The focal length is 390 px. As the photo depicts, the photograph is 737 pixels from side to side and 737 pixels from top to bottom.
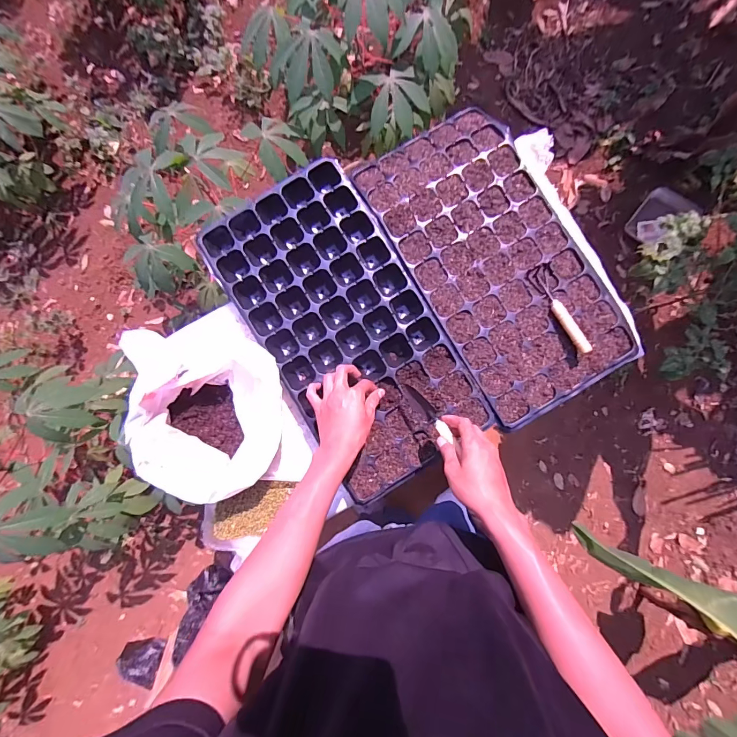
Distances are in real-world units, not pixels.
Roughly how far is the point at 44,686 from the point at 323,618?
1.661 m

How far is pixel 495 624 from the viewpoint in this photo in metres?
0.331

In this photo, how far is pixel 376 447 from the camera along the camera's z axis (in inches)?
25.31

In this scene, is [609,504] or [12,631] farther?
[609,504]

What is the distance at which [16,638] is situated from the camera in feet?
3.831

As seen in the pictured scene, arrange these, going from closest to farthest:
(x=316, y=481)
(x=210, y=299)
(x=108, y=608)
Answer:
(x=316, y=481) → (x=210, y=299) → (x=108, y=608)

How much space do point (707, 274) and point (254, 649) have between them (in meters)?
1.155

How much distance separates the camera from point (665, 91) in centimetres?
140.9

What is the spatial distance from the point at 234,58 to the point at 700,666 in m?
2.820

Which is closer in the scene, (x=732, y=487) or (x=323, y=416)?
(x=323, y=416)

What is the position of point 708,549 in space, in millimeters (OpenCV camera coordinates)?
(1289, 685, 1490)

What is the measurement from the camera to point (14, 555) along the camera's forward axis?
802 millimetres

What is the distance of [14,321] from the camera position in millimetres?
1452

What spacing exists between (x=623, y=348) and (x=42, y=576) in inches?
71.60

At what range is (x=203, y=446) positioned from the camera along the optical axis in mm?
616

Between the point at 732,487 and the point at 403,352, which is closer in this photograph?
the point at 403,352

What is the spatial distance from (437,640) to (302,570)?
0.550ft

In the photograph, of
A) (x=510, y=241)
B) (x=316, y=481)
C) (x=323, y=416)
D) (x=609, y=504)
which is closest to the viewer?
(x=316, y=481)

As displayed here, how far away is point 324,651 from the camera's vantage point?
0.288 m

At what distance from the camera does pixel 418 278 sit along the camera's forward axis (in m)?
0.663

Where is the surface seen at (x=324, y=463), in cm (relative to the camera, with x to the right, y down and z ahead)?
(-5.7, 12.2, 50.7)

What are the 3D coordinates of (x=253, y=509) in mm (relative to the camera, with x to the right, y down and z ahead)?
(-196, 241, 671)

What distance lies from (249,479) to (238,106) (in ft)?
5.046
